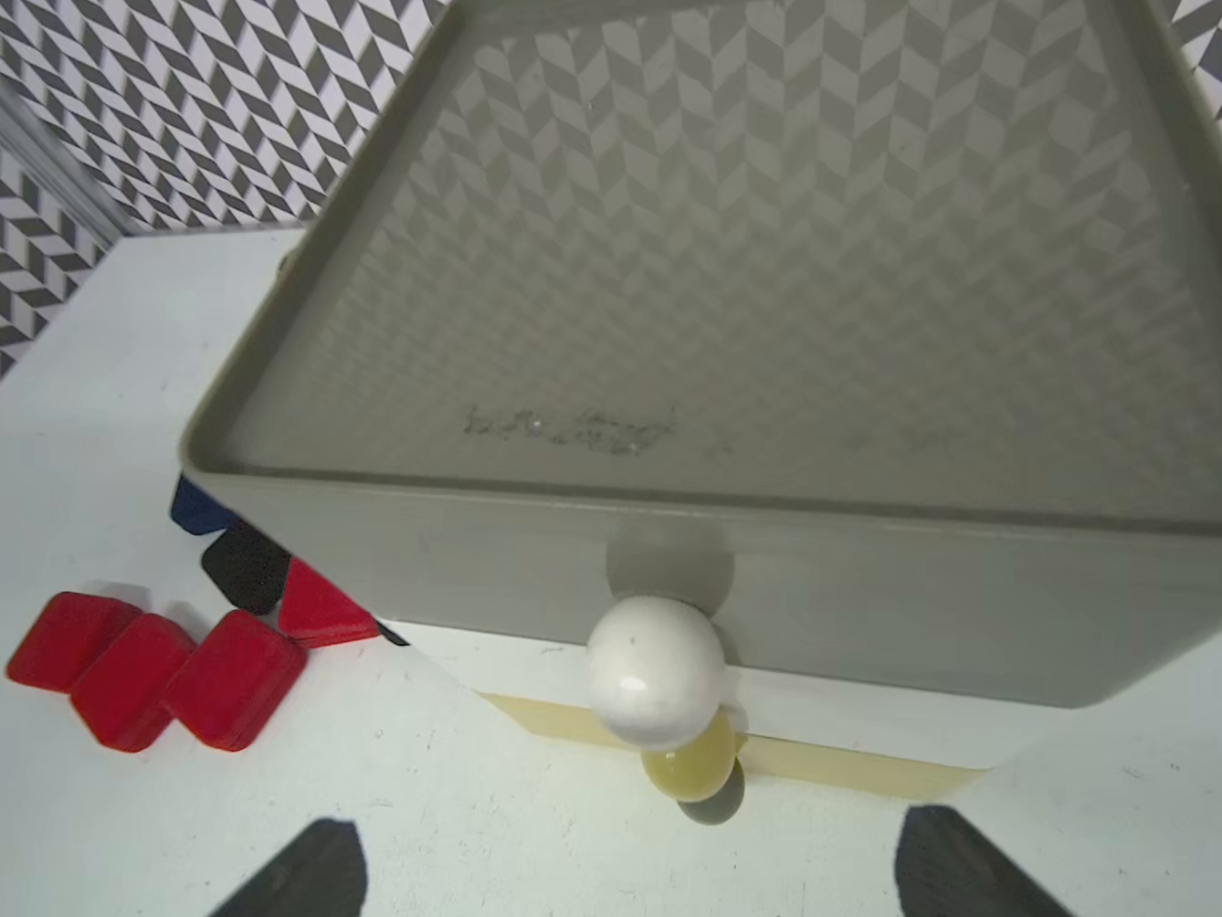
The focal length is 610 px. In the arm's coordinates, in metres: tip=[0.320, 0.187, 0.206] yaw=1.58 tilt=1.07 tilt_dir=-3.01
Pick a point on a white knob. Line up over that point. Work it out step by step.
White knob: pixel (658, 670)
Where the gripper would land: (703, 894)
Error right in the image ≈ 0.005 m, after correcting for the viewing angle (in raw pixels, the point is left of the landing spot)
Error up in the image ≈ 0.027 m
Image right, in the arm's axes = (cos(yaw), sin(yaw)) = (cos(1.58), sin(1.58)) = (-0.009, 1.000)
Image up, in the arm's axes = (-sin(yaw), cos(yaw)) = (-1.000, -0.009)
Move = error right * image right + error up * image up = 0.005 * (-0.009, 1.000) + 0.027 * (-1.000, -0.009) = (-0.027, 0.005) m
New position = tip + move = (0.320, 0.187) + (-0.027, 0.005) = (0.293, 0.192) m
Length of the move = sqrt((-0.027)^2 + 0.005^2) = 0.027 m
Lined up to begin with (within 0.02 m)? 0.027 >= 0.02, so no
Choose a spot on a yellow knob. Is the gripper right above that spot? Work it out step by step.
Yellow knob: pixel (690, 766)
Where the gripper would land: (703, 894)
Error right in the image ≈ 0.005 m, after correcting for the viewing angle (in raw pixels, the point is left of the landing spot)
Error up in the image ≈ 0.025 m
Image right, in the arm's axes = (cos(yaw), sin(yaw)) = (cos(1.58), sin(1.58)) = (-0.009, 1.000)
Image up, in the arm's axes = (-sin(yaw), cos(yaw)) = (-1.000, -0.009)
Move = error right * image right + error up * image up = 0.005 * (-0.009, 1.000) + 0.025 * (-1.000, -0.009) = (-0.025, 0.005) m
New position = tip + move = (0.320, 0.187) + (-0.025, 0.005) = (0.295, 0.192) m
Length of the move = sqrt((-0.025)^2 + 0.005^2) = 0.025 m
Lined up (within 0.02 m)? 0.025 >= 0.02, so no
